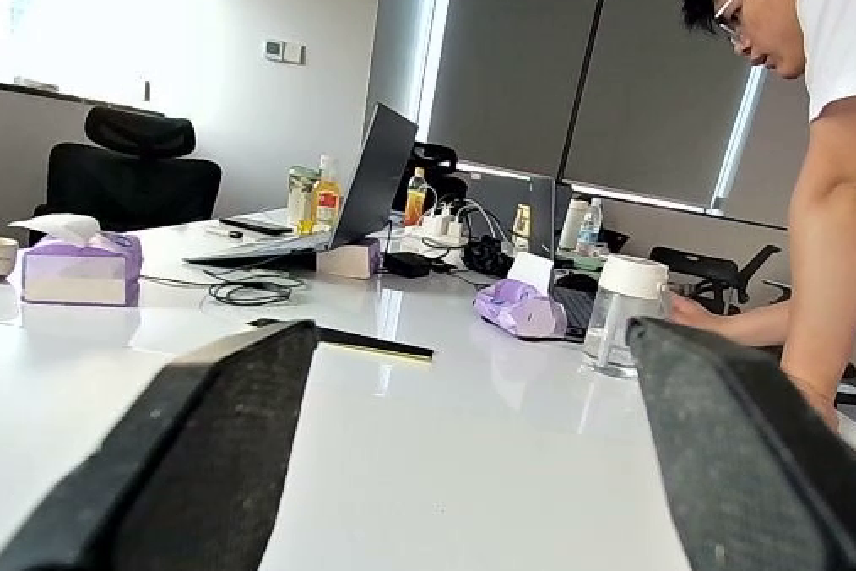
**I'm about to grab the purple tissue box at (97,272). How wide is it?
A) 62 mm
B) 115 mm
C) 212 mm
D) 390 mm**
A) 62 mm

